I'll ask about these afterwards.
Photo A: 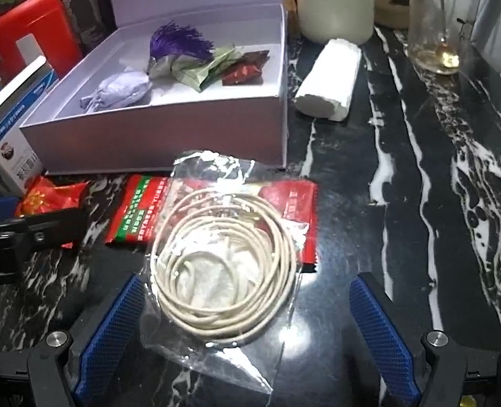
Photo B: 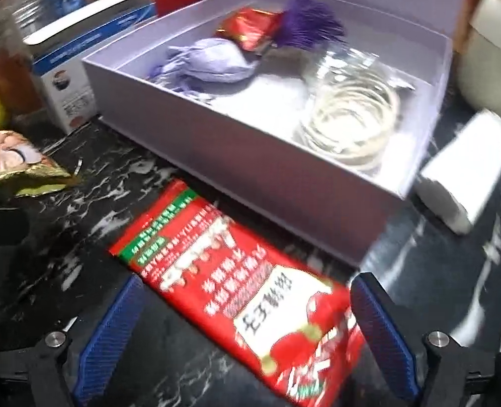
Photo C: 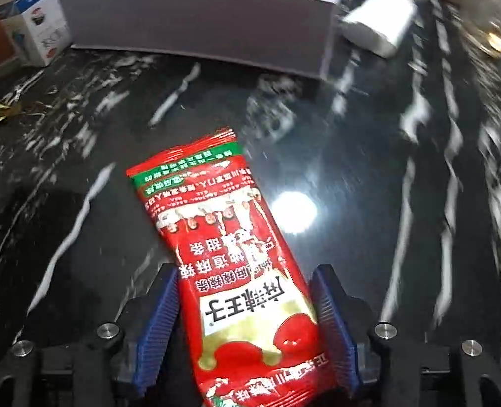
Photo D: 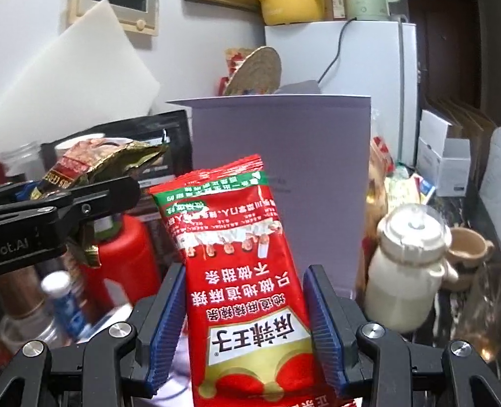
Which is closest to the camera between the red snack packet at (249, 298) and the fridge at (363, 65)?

red snack packet

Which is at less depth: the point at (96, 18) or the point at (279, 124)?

point at (279, 124)

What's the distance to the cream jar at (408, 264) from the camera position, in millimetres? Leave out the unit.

300

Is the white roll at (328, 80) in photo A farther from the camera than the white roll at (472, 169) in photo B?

yes

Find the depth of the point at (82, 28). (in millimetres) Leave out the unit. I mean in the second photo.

173

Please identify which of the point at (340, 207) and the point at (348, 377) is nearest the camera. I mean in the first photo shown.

point at (348, 377)

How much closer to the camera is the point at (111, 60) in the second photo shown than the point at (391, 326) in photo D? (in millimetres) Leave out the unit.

137

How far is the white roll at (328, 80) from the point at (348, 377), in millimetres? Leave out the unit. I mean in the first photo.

222

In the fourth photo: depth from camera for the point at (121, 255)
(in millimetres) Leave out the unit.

324

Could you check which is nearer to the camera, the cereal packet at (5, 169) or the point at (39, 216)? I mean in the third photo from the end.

cereal packet at (5, 169)

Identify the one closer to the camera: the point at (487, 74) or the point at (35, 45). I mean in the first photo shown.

point at (35, 45)

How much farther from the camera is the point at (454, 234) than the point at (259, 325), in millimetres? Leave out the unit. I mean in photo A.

24

